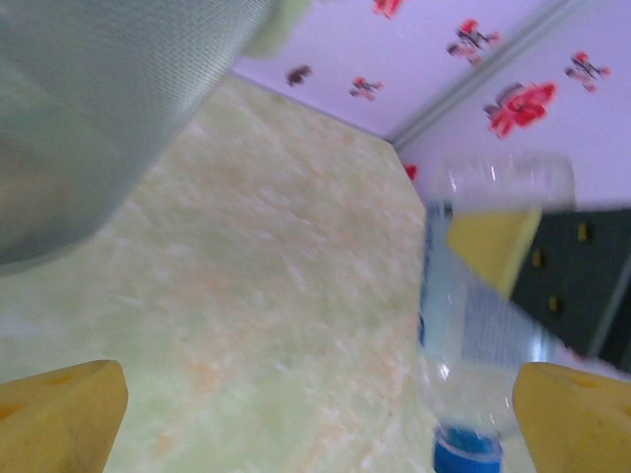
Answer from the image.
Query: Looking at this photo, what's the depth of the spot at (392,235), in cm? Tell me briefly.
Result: 57.8 cm or so.
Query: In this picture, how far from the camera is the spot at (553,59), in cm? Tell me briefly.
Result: Maybe 65.8 cm.
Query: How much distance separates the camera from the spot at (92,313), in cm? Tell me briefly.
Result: About 24.0 cm from the camera.
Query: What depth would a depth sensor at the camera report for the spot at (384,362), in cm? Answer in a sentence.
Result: I'd say 41.1 cm.
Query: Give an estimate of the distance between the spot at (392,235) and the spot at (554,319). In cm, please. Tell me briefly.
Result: Approximately 43.9 cm.
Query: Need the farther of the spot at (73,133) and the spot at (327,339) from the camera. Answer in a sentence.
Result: The spot at (327,339) is further.
